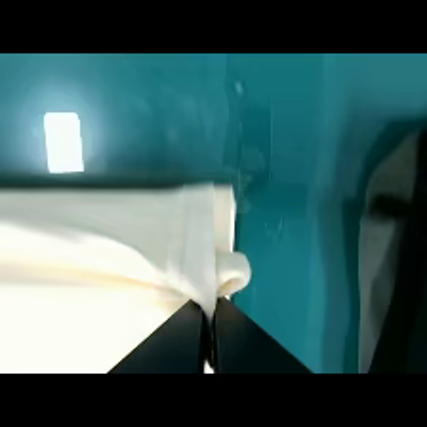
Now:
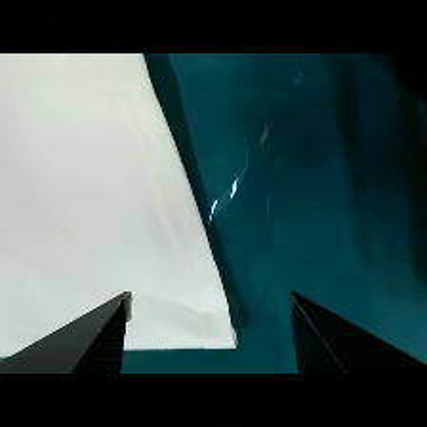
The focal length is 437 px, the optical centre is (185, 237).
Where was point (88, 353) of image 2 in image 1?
on the gripper
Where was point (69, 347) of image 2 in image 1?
on the gripper
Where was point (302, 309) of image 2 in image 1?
on the gripper
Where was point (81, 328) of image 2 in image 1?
on the gripper
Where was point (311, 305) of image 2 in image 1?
on the gripper
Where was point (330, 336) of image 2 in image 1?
on the gripper
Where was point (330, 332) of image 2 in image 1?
on the gripper
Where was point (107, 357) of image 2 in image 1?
on the gripper
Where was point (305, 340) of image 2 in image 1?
on the gripper
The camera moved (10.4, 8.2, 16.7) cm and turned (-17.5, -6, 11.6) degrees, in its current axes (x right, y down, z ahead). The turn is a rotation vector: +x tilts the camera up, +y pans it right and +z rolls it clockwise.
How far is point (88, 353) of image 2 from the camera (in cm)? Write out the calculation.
Match in image 1: it moves with the camera, so can't triangulate
Estimated depth ~ 12.6 cm
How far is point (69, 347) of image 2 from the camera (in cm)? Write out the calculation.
Match in image 1: it moves with the camera, so can't triangulate
Estimated depth ~ 12.0 cm
